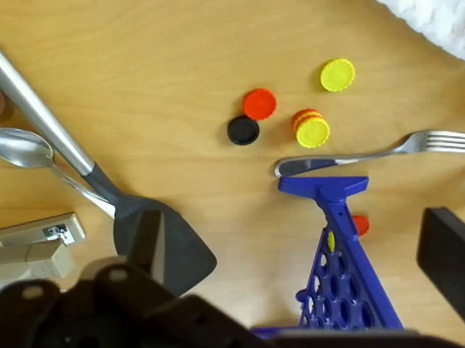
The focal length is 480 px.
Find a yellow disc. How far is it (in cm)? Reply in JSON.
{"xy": [336, 72], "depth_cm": 44.8}
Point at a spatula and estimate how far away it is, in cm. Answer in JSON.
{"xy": [189, 256], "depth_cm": 52.3}
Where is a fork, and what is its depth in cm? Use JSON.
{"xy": [426, 141], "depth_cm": 51.1}
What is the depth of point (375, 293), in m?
0.406
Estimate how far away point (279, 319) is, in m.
0.654
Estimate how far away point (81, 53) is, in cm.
41.3
